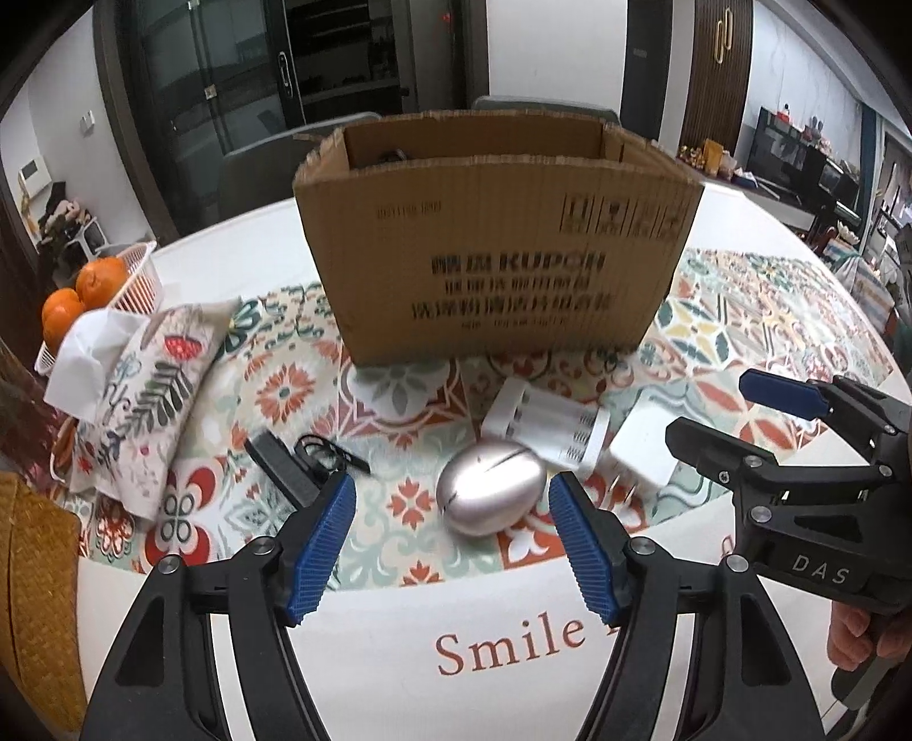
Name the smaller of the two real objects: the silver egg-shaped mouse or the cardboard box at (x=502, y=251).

silver egg-shaped mouse

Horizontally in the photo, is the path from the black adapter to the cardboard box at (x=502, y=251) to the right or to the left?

right

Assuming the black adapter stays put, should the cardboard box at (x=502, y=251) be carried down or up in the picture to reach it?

down

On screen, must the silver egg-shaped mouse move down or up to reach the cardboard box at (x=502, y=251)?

up

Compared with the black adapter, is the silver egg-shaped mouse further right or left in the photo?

right

